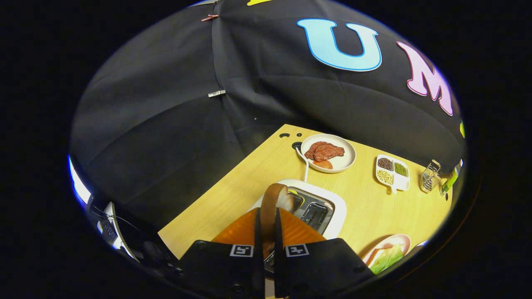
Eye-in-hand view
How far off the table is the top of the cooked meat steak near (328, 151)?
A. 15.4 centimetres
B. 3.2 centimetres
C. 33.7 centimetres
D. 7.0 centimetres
B
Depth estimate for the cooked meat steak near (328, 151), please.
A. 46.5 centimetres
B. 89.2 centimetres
A
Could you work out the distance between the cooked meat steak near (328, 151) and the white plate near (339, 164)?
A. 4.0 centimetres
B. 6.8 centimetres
B
